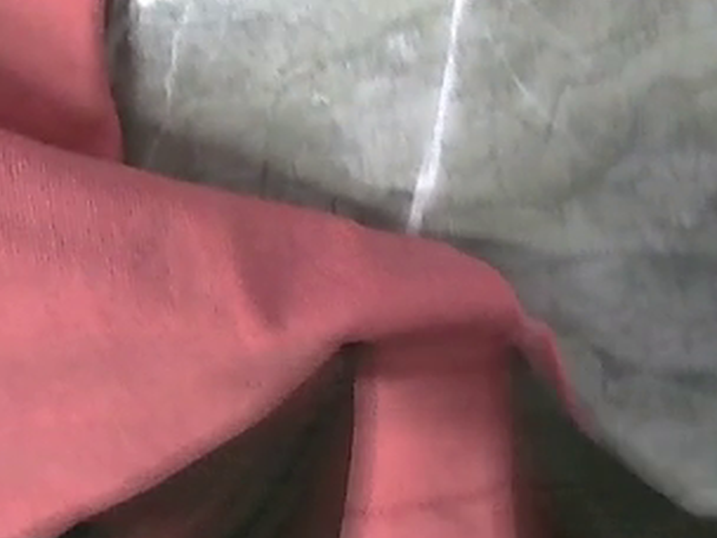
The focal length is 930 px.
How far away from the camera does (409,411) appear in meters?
0.16

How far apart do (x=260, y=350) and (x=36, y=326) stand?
0.04m

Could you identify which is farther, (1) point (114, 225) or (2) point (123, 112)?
(2) point (123, 112)

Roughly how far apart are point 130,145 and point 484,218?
0.206ft

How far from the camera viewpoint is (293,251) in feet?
0.47

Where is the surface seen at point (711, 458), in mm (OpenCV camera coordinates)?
(59, 32, 152)

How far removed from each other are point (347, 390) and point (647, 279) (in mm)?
52

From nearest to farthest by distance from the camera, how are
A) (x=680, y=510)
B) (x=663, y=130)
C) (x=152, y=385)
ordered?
1. (x=680, y=510)
2. (x=663, y=130)
3. (x=152, y=385)

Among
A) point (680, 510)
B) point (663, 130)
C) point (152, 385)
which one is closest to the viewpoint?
point (680, 510)

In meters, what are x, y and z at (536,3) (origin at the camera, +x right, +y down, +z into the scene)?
(0.027, -0.040, 0.136)

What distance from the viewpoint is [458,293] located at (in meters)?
0.14

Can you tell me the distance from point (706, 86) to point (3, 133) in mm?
107

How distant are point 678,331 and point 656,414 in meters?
0.01

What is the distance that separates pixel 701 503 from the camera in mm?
154

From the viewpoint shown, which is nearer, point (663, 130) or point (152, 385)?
point (663, 130)

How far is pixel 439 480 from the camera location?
16.2 cm

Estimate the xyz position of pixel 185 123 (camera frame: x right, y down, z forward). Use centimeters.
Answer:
(-2.9, -2.4, 16.0)

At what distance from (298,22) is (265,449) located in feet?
0.24

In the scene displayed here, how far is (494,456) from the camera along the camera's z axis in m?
0.16

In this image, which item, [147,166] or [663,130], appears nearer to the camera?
[663,130]

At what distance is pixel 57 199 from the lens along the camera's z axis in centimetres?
14.2

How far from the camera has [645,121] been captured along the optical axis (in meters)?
0.14

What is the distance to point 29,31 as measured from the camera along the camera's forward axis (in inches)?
6.13
